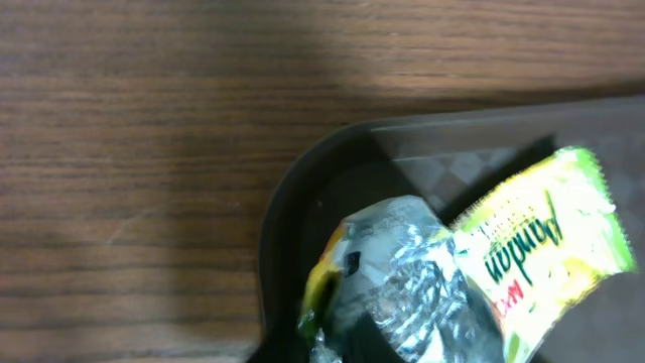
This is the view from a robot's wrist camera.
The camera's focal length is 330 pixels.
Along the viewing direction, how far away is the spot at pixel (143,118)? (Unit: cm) roughly 12.6 centimeters
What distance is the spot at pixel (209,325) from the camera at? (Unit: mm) roughly 122 millimeters
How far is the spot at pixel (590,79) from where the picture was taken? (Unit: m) roughly 0.151 meters
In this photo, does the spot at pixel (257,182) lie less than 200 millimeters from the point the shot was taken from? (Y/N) Y
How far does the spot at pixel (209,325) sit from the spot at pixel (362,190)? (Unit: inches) roughly 3.0 inches
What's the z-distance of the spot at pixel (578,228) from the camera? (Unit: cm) roughly 12.3 centimeters
